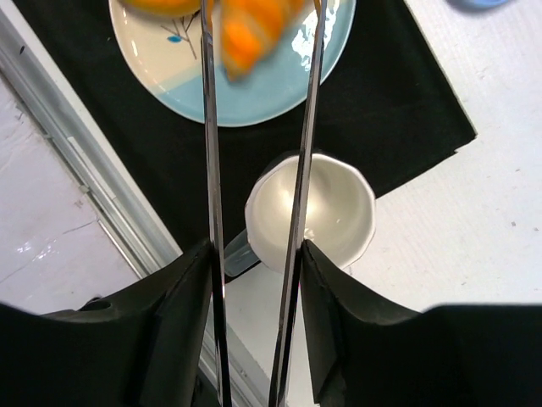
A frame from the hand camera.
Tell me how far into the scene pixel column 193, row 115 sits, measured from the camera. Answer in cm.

That's 30.0 cm.

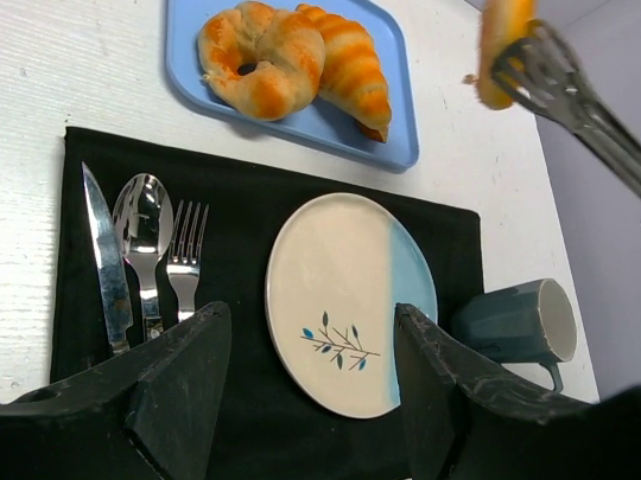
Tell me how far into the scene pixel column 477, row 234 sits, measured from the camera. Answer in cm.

That's 58.4 cm.

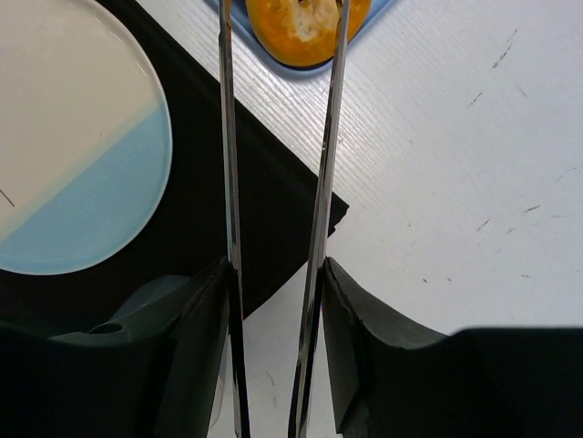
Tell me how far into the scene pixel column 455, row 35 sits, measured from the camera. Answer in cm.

That's 27.5 cm.

